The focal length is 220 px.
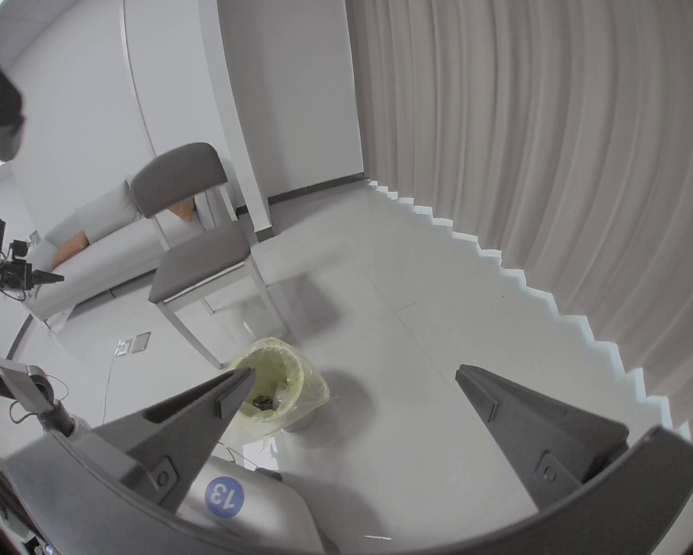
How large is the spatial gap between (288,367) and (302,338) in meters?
0.310

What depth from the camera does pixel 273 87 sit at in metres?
1.461

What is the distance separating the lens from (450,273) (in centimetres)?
105.3

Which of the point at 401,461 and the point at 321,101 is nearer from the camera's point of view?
the point at 401,461

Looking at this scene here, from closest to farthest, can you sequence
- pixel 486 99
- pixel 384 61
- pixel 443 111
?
pixel 486 99 → pixel 443 111 → pixel 384 61

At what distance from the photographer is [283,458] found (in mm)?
565

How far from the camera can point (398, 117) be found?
132.0 cm

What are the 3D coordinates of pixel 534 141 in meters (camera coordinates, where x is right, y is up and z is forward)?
(0.753, 0.531, 0.597)

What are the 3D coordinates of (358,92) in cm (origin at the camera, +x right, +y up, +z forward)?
(10.5, 175.8, 167.7)

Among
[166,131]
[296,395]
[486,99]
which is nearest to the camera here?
[296,395]

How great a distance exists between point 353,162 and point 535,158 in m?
1.853

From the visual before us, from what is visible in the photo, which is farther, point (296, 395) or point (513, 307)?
point (513, 307)

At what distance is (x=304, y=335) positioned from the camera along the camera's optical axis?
0.921 m

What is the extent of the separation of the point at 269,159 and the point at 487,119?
181.6 centimetres

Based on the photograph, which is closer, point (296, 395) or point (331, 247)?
point (296, 395)

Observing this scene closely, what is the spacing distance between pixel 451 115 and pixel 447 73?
239 mm

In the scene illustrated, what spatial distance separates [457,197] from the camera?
1.163m

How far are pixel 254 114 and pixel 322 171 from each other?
87.1cm

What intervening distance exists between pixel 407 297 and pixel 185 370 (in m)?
1.083

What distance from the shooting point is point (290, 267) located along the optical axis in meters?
1.293

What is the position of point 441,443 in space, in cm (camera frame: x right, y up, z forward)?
(28.0, -50.3, 53.5)

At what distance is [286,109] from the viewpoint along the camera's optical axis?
5.306 feet

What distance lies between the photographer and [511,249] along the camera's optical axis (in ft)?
2.980
